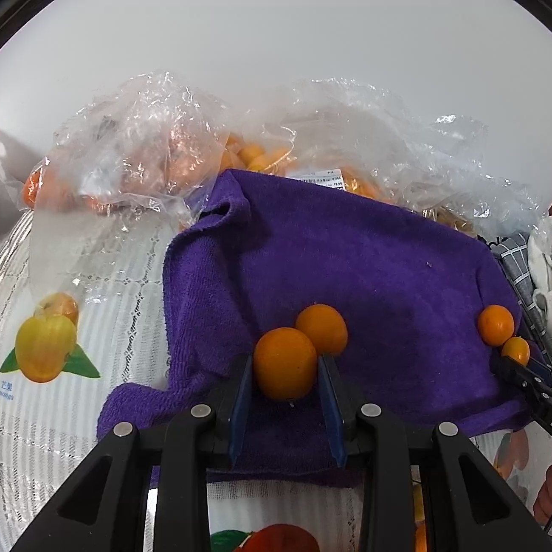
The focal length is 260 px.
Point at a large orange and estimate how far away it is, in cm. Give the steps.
Position in the image: (320, 322)
Edges: (307, 307), (342, 350)
Size in pixels = √((342 − 307)² + (350 − 307)²) = 55 px
Real size ≈ 3.1 cm
Distance from the camera = focal length × real size ÷ size in pixels = 260 × 3.1 ÷ 55 = 14.7 cm
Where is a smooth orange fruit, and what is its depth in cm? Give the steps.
Position in the image: (285, 357)
Edges: (284, 327), (284, 400)
Size in pixels = 400 − 327 = 73 px
Real size ≈ 3.4 cm
Distance from the camera = focal length × real size ÷ size in pixels = 260 × 3.4 ÷ 73 = 12.1 cm
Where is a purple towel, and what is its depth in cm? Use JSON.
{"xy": [273, 246], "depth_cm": 20.1}
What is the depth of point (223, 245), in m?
0.160
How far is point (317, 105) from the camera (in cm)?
21.1
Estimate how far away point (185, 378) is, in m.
0.099
